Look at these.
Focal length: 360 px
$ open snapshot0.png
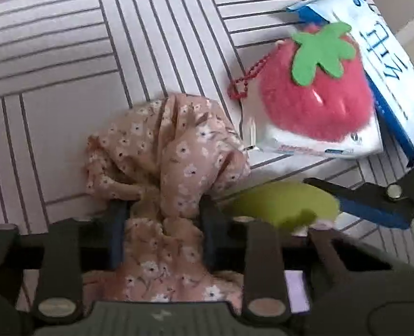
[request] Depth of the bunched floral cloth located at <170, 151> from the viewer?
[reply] 14.2 cm
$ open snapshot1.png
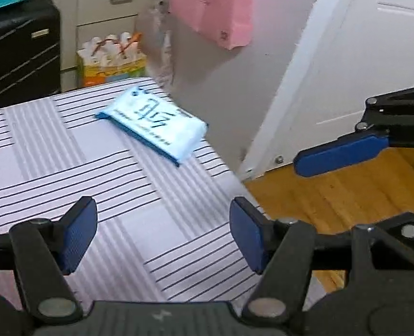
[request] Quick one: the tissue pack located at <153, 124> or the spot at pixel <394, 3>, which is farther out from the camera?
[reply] the spot at pixel <394, 3>
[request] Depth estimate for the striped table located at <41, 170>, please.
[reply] 35.6 cm
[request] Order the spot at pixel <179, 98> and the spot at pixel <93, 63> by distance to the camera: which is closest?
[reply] the spot at pixel <93, 63>
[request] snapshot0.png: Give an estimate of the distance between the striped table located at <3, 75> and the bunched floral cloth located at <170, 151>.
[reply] 10.1 cm
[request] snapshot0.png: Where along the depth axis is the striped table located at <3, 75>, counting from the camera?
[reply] 15.9 cm
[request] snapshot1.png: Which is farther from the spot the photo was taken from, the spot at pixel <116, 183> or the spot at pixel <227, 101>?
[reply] the spot at pixel <227, 101>
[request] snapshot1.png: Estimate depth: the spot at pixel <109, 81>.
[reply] 121.9 cm
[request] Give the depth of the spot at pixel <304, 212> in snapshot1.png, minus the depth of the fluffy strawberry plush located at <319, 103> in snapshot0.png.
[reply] 112.8 cm
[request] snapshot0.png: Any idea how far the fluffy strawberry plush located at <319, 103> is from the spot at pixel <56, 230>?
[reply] 11.6 cm
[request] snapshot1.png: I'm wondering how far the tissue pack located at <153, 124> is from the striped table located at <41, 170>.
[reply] 14.1 cm
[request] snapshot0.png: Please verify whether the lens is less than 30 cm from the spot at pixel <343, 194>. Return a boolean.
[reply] true
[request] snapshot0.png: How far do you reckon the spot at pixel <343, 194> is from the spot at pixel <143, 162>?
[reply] 9.4 cm
